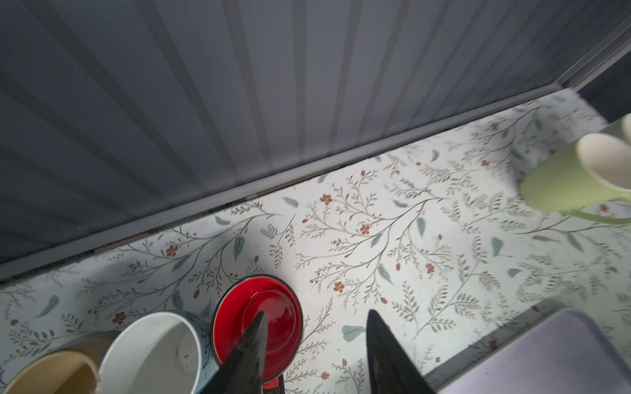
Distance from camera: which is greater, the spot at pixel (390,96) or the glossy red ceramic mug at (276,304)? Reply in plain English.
Of the two, the spot at pixel (390,96) and the glossy red ceramic mug at (276,304), the farther is the spot at pixel (390,96).
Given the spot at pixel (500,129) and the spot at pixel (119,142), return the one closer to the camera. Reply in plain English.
When the spot at pixel (500,129) and the spot at pixel (119,142) are compared by distance to the camera, the closer is the spot at pixel (119,142).
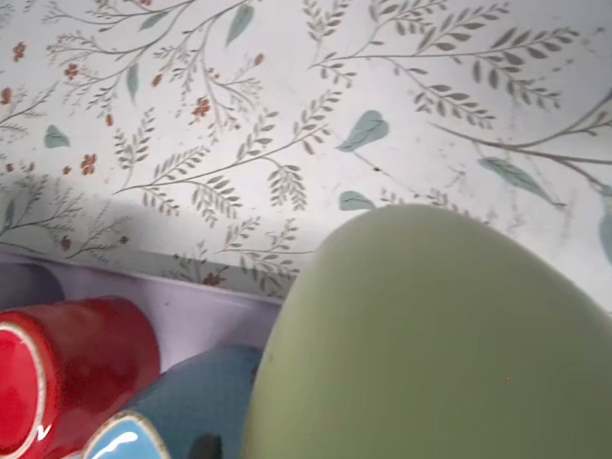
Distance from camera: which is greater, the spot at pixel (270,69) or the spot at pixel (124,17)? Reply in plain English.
Of the two, the spot at pixel (270,69) and the spot at pixel (124,17), the farther is the spot at pixel (124,17).
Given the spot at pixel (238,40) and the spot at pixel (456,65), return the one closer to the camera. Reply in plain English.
When the spot at pixel (238,40) and the spot at pixel (456,65) are compared by distance to the camera, the closer is the spot at pixel (456,65).
